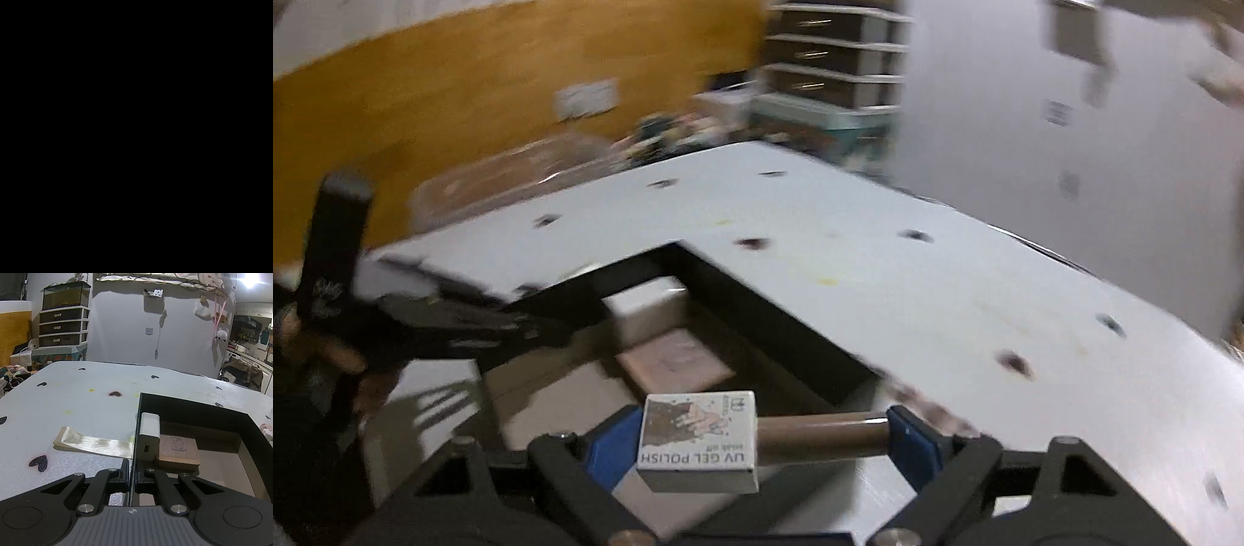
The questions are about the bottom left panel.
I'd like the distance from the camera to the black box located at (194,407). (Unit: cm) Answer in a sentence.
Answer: The black box located at (194,407) appears at a camera distance of 23.2 cm.
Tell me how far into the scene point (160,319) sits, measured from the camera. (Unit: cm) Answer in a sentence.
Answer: Along the camera's viewing axis, point (160,319) is 103.7 cm out.
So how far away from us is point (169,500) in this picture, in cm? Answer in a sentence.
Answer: The distance between the lens and point (169,500) is 6.1 cm.
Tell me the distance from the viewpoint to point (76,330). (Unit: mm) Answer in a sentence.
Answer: Point (76,330) lies at roughly 888 mm from the camera.
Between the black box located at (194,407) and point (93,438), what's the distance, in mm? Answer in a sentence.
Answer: The estimated distance from point (93,438) to the black box located at (194,407) is 160 mm.
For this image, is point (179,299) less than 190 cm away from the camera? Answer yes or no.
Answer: yes
